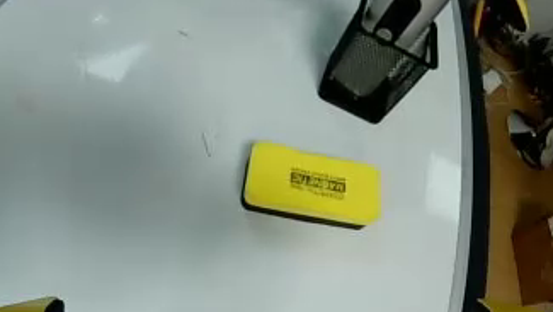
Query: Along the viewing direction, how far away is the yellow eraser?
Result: About 27.4 cm
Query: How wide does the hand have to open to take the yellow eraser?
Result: About 5.3 cm
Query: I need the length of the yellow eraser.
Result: About 10.8 cm
